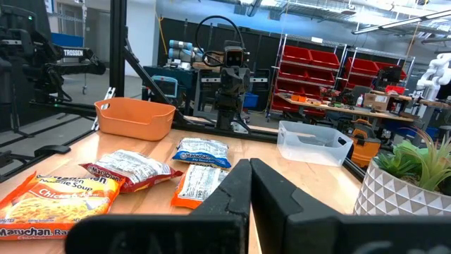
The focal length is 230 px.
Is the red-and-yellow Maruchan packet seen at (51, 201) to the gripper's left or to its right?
Left
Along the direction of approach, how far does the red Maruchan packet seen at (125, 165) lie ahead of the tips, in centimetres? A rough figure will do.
Approx. 25 cm
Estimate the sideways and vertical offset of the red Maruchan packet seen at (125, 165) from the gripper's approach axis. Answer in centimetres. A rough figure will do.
Left: 19 cm, down: 15 cm
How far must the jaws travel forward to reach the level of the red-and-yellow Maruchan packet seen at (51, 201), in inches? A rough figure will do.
Approx. 6 in
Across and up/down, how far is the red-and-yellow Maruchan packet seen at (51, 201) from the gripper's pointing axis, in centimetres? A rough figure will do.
Left: 24 cm, down: 14 cm
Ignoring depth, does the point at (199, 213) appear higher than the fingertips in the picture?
No
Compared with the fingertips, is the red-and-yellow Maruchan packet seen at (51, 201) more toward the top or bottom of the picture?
Bottom
